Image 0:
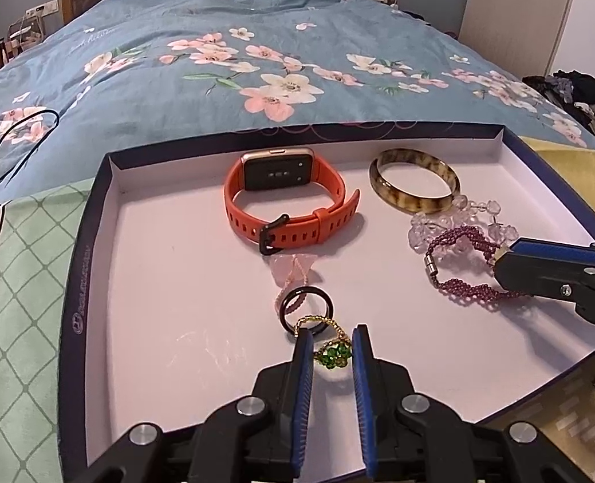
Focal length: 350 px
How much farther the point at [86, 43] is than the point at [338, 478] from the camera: 62.5 cm.
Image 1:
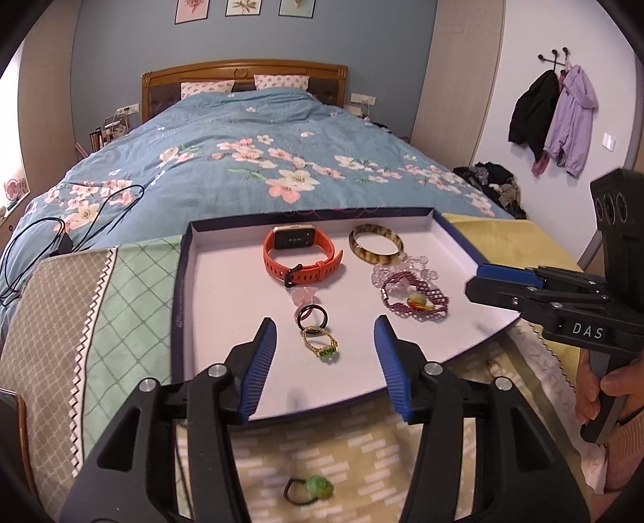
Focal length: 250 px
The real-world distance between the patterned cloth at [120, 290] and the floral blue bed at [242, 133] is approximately 73.5 cm.
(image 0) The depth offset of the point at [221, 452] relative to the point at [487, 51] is -179.0 cm.
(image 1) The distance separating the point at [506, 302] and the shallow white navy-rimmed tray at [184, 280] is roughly 23.1 cm.
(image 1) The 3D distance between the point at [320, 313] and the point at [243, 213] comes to 29.0 cm.
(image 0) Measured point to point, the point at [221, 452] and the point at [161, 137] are 37.5 cm apart.
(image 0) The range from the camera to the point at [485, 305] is 15.9 cm.
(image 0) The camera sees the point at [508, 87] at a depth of 69.3 cm.
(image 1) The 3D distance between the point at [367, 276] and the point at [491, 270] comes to 11.5 cm.
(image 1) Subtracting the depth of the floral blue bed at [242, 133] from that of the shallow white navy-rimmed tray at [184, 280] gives -56.9 cm.
